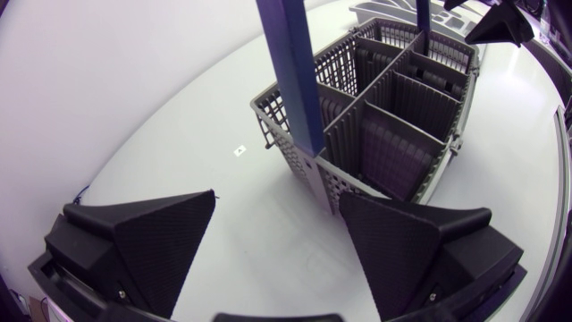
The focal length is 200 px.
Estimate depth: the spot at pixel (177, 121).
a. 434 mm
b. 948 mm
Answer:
a. 434 mm
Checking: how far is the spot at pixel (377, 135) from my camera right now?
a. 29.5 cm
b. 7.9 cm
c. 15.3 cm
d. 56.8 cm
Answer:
c. 15.3 cm
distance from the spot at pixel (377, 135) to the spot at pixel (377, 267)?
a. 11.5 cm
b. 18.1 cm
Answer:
a. 11.5 cm
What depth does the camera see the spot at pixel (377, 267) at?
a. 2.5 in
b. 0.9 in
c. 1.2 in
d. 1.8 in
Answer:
a. 2.5 in
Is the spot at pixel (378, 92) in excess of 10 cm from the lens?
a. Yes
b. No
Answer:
a. Yes
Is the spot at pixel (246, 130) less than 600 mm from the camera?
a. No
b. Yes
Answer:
b. Yes
